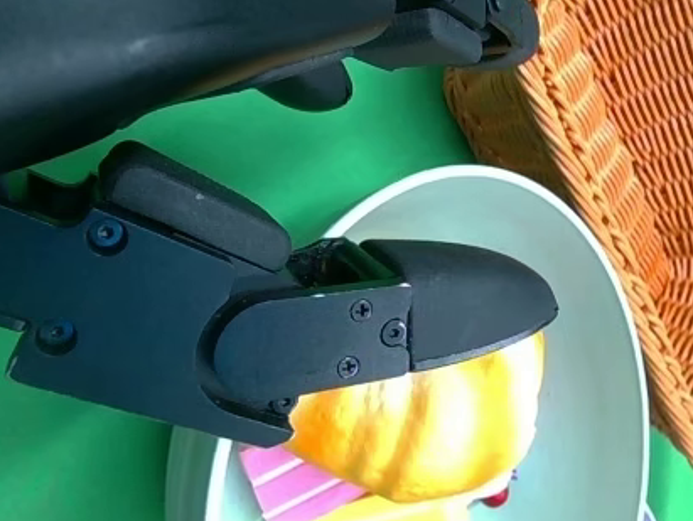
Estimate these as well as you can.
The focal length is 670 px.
Work out how far the roll located at (x=434, y=422) is from the camera's viewpoint. [cm]
19.5 cm.

Tell me if the surface at (x=528, y=193) is nearer to the camera than 40 cm.
yes

In this picture, how far from the camera is the basket located at (x=670, y=176) in cm?
It's about 42.1 cm away.

If I'm looking through this camera, how far away is the surface at (x=167, y=81) in cm?
About 6.7 cm.

